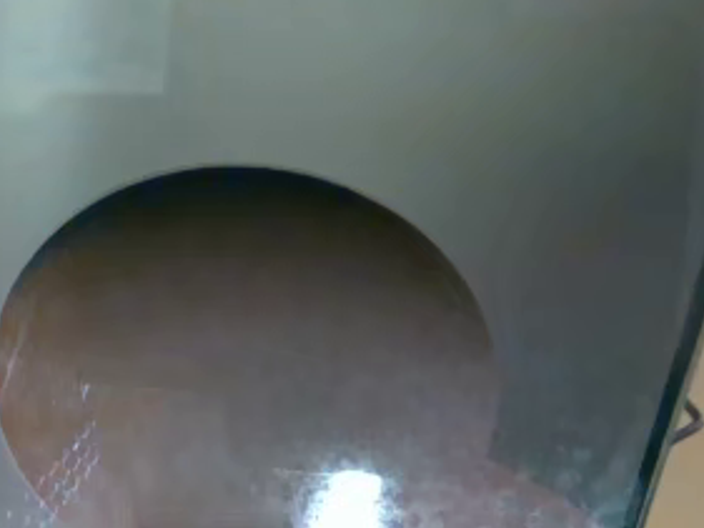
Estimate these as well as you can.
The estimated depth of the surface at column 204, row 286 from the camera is 7.8 centimetres.
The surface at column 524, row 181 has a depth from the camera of 7.9 centimetres.
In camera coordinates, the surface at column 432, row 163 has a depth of 7.8 centimetres.
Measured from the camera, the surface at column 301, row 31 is 7.3 centimetres away.
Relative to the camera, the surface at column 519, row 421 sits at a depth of 8.6 centimetres.
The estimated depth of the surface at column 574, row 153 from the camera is 7.9 centimetres.
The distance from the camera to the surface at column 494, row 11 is 7.4 centimetres.
